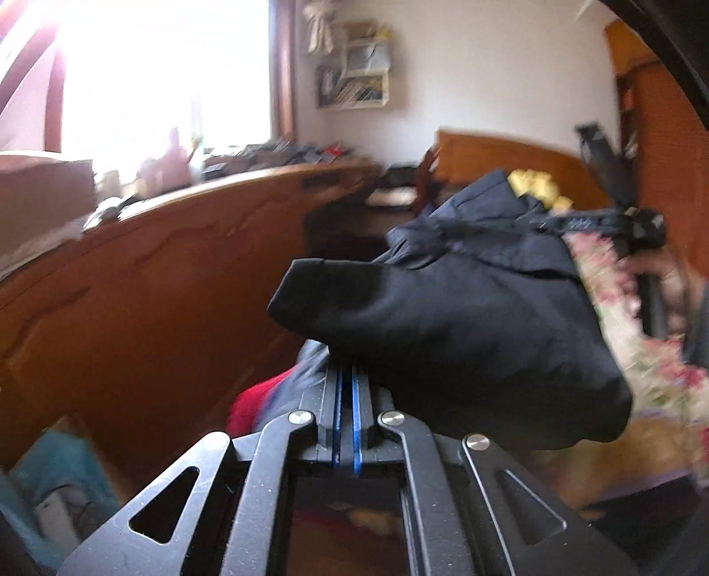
From the camera, how far is the point at x=315, y=149? No need to be exact.
1491 mm
Any idea how far the point at x=216, y=86 is from the point at x=158, y=387? No need to be exact.
1478 mm
Tell me the distance from the viewpoint to the point at x=216, y=86. No need to be exact.
1034 mm
In this picture, how far from the camera is the point at x=158, y=387? No need to be exact.
555 mm
Which is nearer in depth, the point at x=354, y=68 or the point at x=134, y=430?
The point at x=134, y=430
How far back from the lens is the point at x=438, y=110? No need to be exact.
1651 mm
how far apart the point at x=278, y=487 and the point at x=354, y=68
No need to be exact.
2273 mm
